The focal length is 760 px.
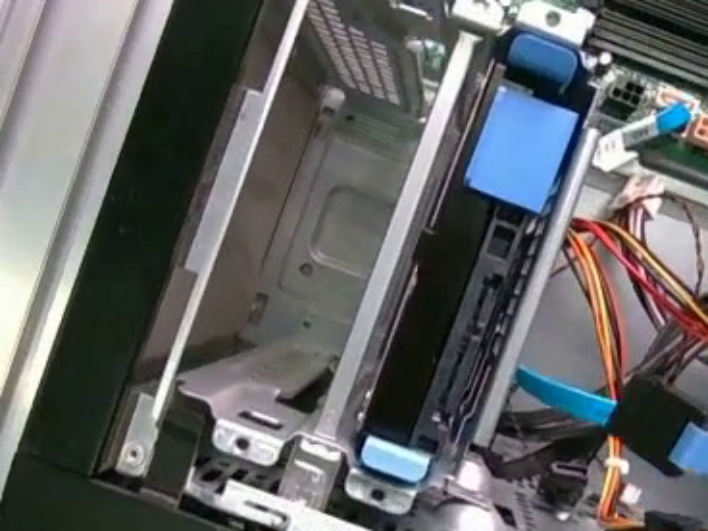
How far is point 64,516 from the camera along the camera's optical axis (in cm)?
18.2

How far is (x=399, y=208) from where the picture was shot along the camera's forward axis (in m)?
0.193

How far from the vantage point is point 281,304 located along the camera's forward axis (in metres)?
0.349

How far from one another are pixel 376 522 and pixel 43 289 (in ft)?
0.783

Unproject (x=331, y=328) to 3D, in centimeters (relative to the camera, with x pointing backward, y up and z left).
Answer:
(-34.6, -2.8, 0.9)

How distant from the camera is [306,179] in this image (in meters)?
0.349

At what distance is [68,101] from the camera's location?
0.368 meters

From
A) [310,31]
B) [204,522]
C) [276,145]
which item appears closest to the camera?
[204,522]

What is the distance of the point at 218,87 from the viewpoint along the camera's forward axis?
0.179 meters

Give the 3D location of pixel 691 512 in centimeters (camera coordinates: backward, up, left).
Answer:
(-32.7, -11.3, -15.4)

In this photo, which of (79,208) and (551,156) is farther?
(79,208)

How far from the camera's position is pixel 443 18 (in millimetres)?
197

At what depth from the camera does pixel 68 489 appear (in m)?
0.182

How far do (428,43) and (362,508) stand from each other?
0.131 m

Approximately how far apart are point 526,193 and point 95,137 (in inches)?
9.64

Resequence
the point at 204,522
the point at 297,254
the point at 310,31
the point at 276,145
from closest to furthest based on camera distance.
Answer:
1. the point at 204,522
2. the point at 310,31
3. the point at 276,145
4. the point at 297,254

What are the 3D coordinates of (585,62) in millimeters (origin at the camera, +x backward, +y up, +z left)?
(-185, 51, -58)

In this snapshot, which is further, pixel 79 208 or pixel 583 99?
pixel 79 208

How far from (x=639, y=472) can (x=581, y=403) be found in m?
0.133

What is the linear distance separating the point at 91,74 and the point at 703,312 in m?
0.286

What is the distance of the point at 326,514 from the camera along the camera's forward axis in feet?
0.635

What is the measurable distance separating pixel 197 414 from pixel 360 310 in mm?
46

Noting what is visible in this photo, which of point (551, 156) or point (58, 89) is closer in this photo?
point (551, 156)
